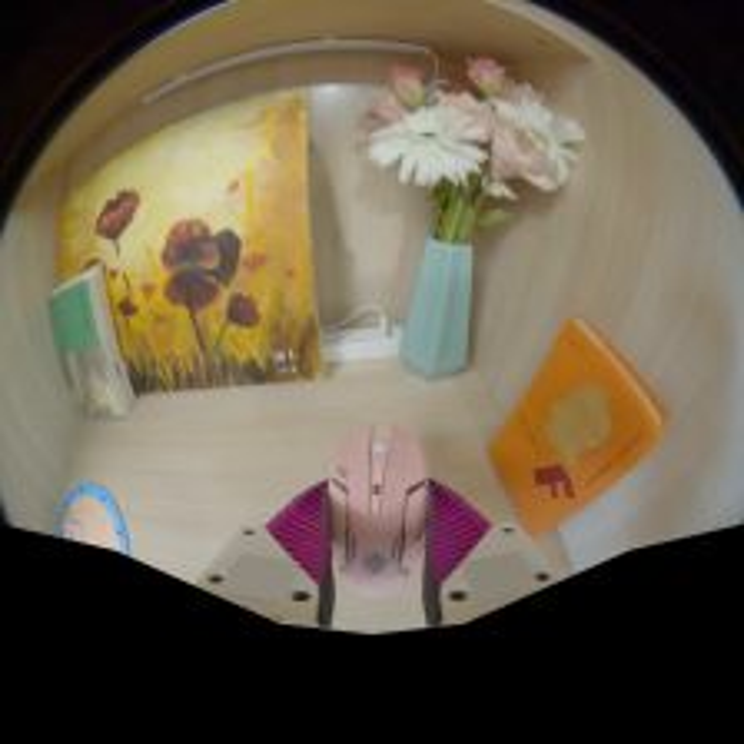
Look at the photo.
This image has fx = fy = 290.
Measured across, the blue vase comes to 74mm.
Seen from the camera, the poppy painting lies at a depth of 275mm.
The range from the camera to the pale pink computer mouse is 126mm.
The small book at pixel (586, 416) sits 185mm from the camera.
The z-distance from the camera to the blue vase is 349mm.
The distance from the blue vase at pixel (436, 343) to the poppy painting at pixel (200, 230) is 325mm.
